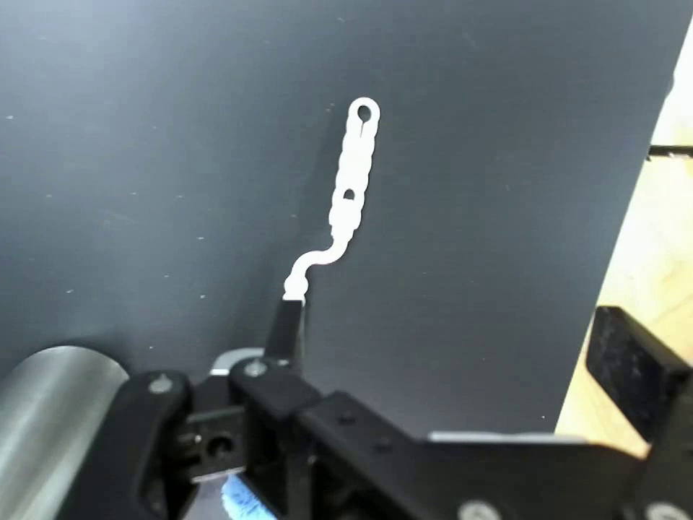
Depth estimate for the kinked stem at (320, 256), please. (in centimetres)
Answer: The z-distance from the camera to the kinked stem at (320, 256) is 42.0 cm.
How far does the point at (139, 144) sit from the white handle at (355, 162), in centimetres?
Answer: The direct distance between the white handle at (355, 162) and the point at (139, 144) works out to 15.8 cm.
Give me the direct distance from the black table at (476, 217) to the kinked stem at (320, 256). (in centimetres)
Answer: The segment joining the black table at (476, 217) and the kinked stem at (320, 256) has a length of 13.6 cm.
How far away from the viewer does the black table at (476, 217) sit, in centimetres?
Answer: The black table at (476, 217) sits 44.3 cm from the camera.
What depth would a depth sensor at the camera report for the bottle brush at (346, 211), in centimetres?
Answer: Seen from the camera, the bottle brush at (346, 211) lies at a depth of 41.3 cm.
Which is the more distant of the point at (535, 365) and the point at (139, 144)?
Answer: Looking at the point at (535, 365) and the point at (139, 144), the one further back is the point at (535, 365).
